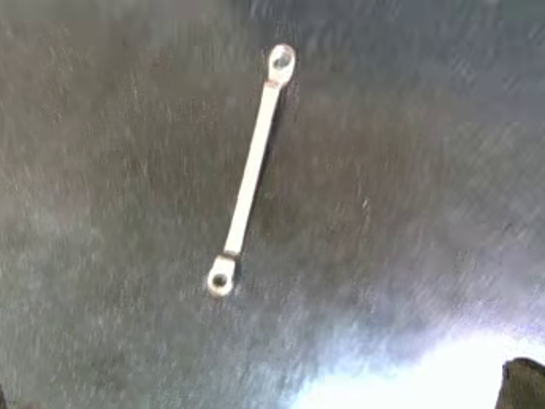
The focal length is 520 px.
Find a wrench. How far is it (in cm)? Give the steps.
Location: (282, 54)
Opposite edges: (216, 295), (286, 44)
Size in pixels = √((286 - 216)² + (295 - 44)²) = 261 px
Actual size ≈ 20.7 cm
Distance = focal length · actual size / size in pixels = 520 · 20.7 / 261 = 41.2 cm
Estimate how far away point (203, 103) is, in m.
0.42
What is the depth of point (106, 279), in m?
0.42
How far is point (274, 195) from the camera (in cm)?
39.5
